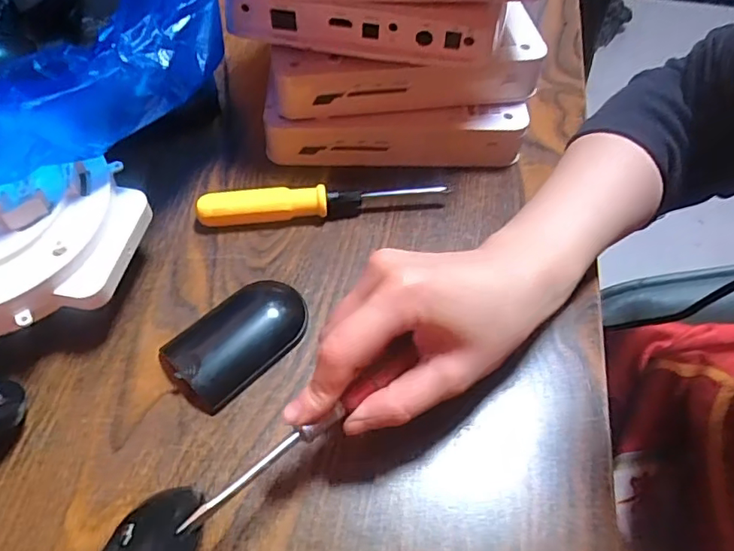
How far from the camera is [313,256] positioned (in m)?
0.34

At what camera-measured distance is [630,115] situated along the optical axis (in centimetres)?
31.8

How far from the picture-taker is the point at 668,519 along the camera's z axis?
382 millimetres

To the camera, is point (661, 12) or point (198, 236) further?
point (661, 12)

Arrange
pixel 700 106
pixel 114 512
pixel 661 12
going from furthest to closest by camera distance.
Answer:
1. pixel 661 12
2. pixel 700 106
3. pixel 114 512

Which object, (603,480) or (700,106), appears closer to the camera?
(603,480)

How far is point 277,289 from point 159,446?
106mm

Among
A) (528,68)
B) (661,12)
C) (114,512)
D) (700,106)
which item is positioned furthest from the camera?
(661,12)

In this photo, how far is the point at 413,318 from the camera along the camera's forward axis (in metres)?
0.22

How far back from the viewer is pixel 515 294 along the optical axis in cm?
24.3

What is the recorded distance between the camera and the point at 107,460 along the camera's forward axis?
0.870ft

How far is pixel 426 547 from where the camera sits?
251 millimetres

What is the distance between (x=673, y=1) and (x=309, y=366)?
64.08 inches

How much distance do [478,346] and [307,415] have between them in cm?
7.8

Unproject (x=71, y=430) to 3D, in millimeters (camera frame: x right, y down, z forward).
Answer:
(-152, 79, 273)

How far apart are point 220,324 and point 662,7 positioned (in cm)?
162.0

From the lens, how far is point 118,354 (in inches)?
11.66

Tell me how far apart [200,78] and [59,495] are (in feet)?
0.76

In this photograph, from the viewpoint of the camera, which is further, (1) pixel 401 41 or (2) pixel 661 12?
(2) pixel 661 12

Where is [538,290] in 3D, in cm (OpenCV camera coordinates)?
(7.8, 0.7, 25.3)

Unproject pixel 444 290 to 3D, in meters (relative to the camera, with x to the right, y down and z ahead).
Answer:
(0.031, 0.006, 0.223)

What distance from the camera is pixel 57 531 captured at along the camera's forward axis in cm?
24.6

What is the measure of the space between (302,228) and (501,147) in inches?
5.73
